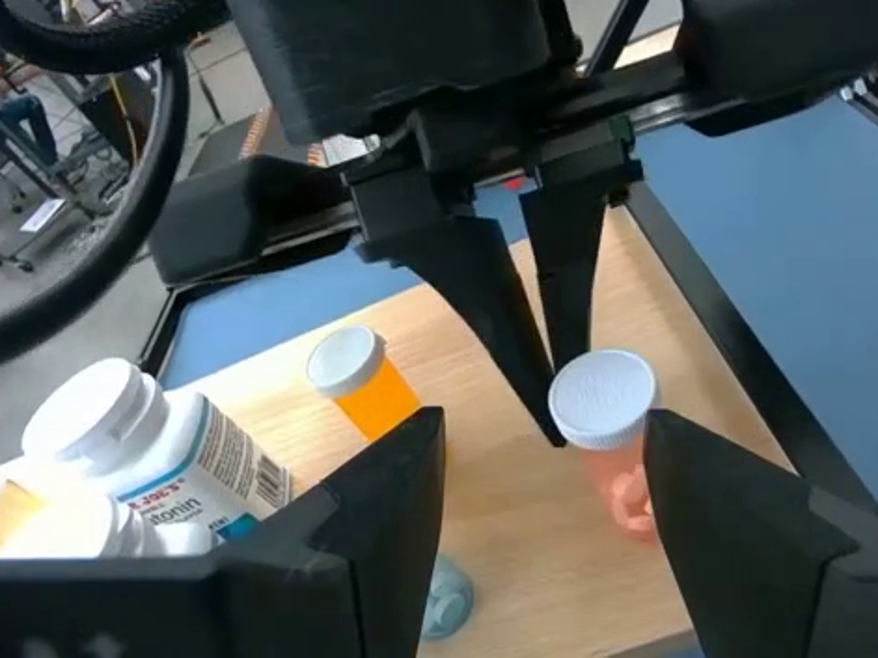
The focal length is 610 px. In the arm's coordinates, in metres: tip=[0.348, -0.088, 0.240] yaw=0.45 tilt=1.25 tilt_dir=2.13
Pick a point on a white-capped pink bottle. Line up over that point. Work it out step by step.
White-capped pink bottle: pixel (608, 435)
Going straight down, the gripper lands at: (637, 630)
Error right in the image ≈ 0.007 m (as if seen from straight overhead; perspective puts the point's pixel left of the landing spot)
Error up in the image ≈ 0.018 m
Image right, in the arm's axes = (cos(yaw), sin(yaw)) = (cos(0.45), sin(0.45)) = (0.900, 0.435)
Image up, in the arm's axes = (-sin(yaw), cos(yaw)) = (-0.435, 0.900)
Move = error right × image right + error up × image up = 0.007 × (0.900, 0.435) + 0.018 × (-0.435, 0.900) = (-0.002, 0.019) m
Goal = tip + move = (0.348, -0.088) + (-0.002, 0.019) = (0.346, -0.069) m
Length of the move = √((-0.002)² + 0.019²) = 0.019 m
Lined up before the move (within 0.02 m)? 0.019 < 0.02, so yes
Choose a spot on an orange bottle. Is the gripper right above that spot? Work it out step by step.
Orange bottle: pixel (362, 383)
Going straight down, the gripper lands at: (637, 630)
Error right in the image ≈ -0.065 m
Error up in the image ≈ 0.065 m
Image right, in the arm's axes = (cos(yaw), sin(yaw)) = (cos(0.45), sin(0.45)) = (0.900, 0.435)
Image up, in the arm's axes = (-sin(yaw), cos(yaw)) = (-0.435, 0.900)
Move = error right × image right + error up × image up = -0.065 × (0.900, 0.435) + 0.065 × (-0.435, 0.900) = (-0.087, 0.030) m
Goal = tip + move = (0.348, -0.088) + (-0.087, 0.030) = (0.261, -0.058) m
Length of the move = √((-0.087)² + 0.030²) = 0.092 m
Lined up (within 0.02 m)? 0.092 ≥ 0.02, so no
